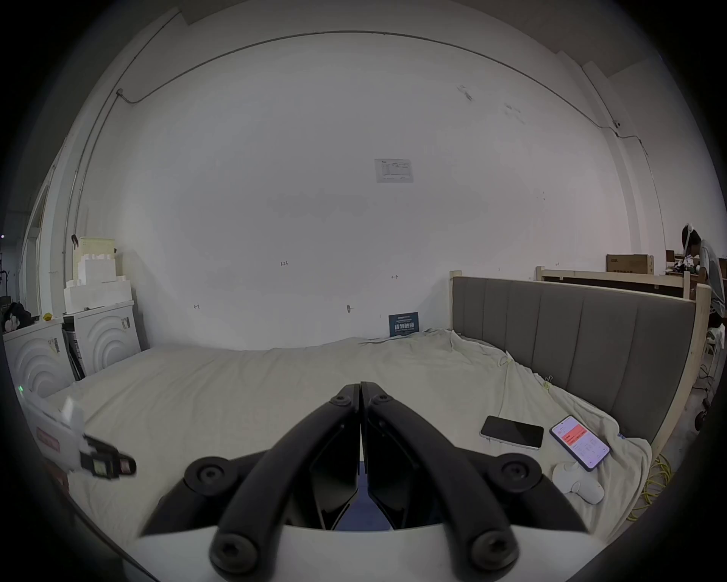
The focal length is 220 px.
Which object, the spot at pixel 460,228 or the spot at pixel 496,454, has more distance to the camera?
spot at pixel 460,228
distance from camera to the spot at pixel 385,291? Answer in cm. Leave out the unit.
121
how about the spot at pixel 412,368, is it farther than 30 cm from the camera
(yes/no)
yes
What is the distance between the camera and the spot at pixel 429,132? Answer in cm. Leave out the unit.
113
what is distance between the spot at pixel 429,132 and the spot at pixel 380,150
Answer in cm. Leave out the unit.
39
Could you estimate how far the spot at pixel 380,150 is from the camera? Answer in cm. Leave out the unit.
113
Let me know the depth of the spot at pixel 438,141. Answer in cm. Leave out the unit.
114
how far is it the spot at pixel 438,141 to the spot at pixel 412,368
Answer in cm. Leave out the unit.
137
